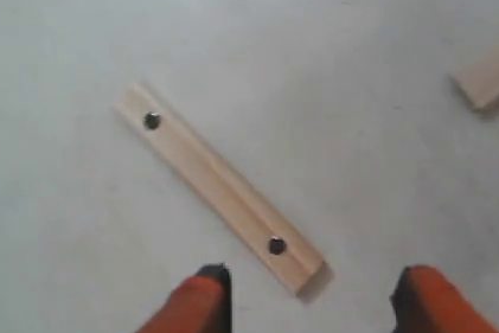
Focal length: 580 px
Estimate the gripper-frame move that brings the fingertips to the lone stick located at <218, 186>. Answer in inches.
Left: 1.6 in, down: 1.0 in, forward: 4.8 in.
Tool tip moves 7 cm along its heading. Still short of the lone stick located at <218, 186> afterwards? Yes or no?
Yes.
